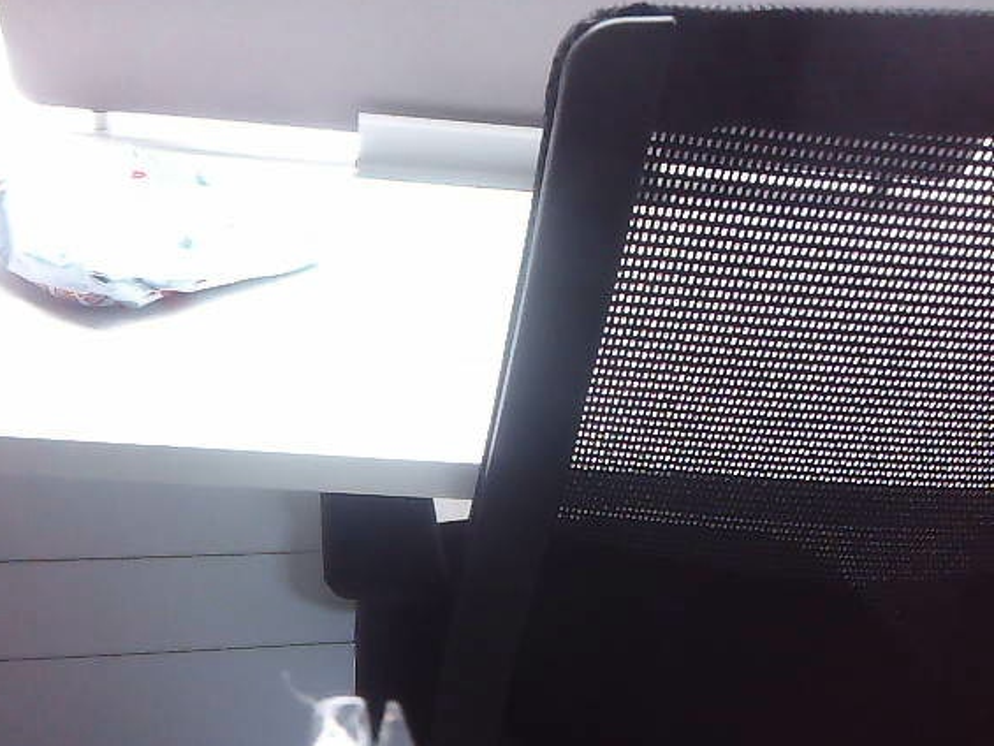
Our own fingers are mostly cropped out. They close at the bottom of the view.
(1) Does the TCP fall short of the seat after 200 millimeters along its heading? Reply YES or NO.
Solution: YES
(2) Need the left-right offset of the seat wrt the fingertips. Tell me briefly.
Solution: That's 149 millimeters to the right.
